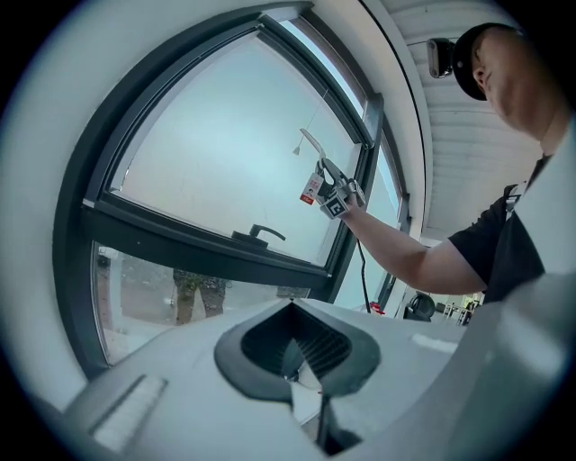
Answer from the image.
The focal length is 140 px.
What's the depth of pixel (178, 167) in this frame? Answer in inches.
roughly 10.2 inches
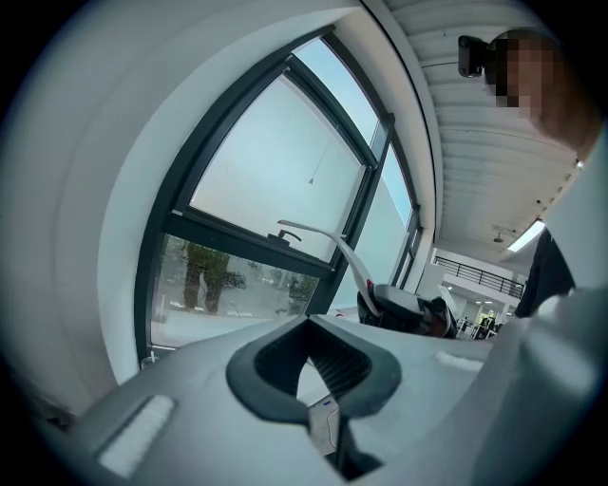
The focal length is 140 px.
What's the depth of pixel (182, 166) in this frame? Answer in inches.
roughly 11.8 inches
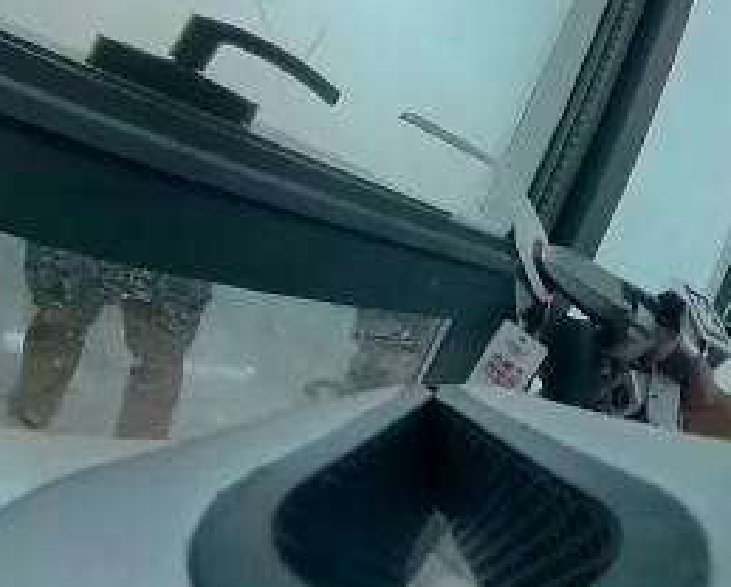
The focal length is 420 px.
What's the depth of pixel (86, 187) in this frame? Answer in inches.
roughly 8.9 inches
